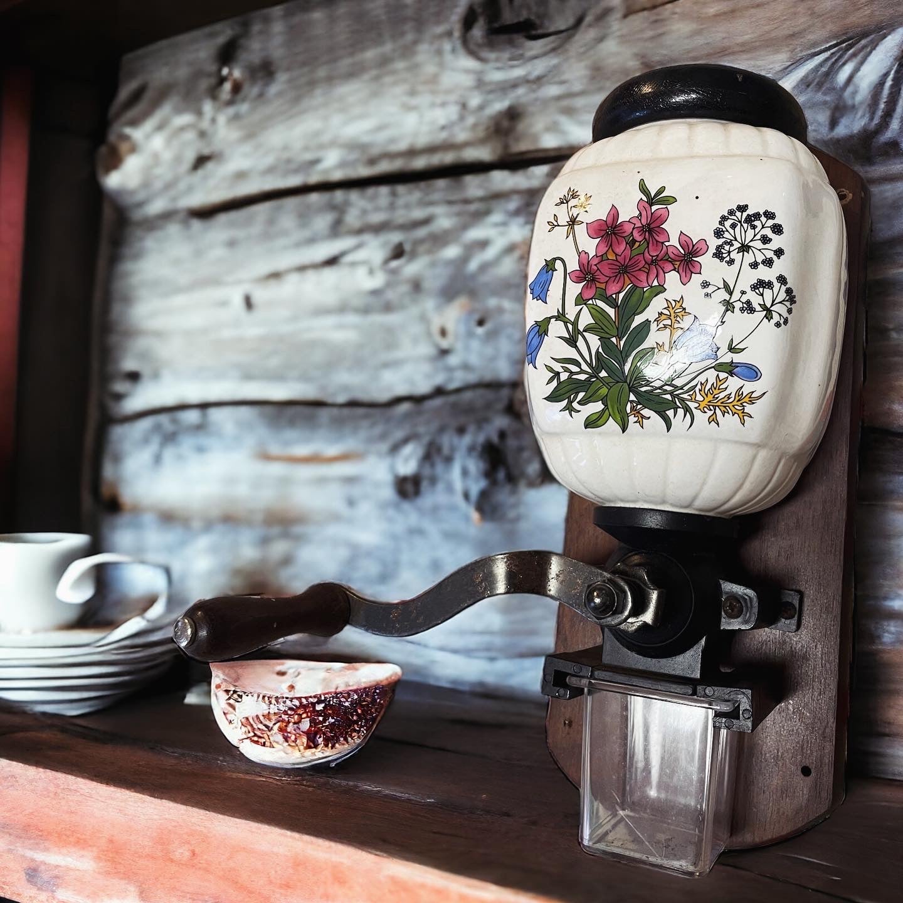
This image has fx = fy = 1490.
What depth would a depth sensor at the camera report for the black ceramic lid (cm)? 61.7
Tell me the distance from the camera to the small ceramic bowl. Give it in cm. 69.8
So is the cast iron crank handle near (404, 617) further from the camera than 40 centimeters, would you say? Yes.
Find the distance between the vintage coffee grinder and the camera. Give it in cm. 60.4
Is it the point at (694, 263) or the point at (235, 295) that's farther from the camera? point at (235, 295)
